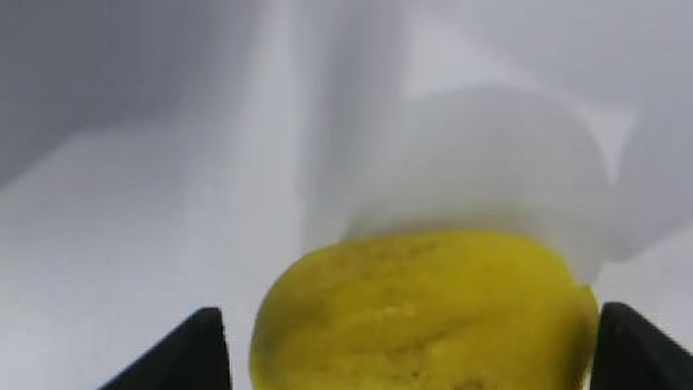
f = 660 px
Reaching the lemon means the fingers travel 1 cm to the right, 0 cm down and 1 cm back.
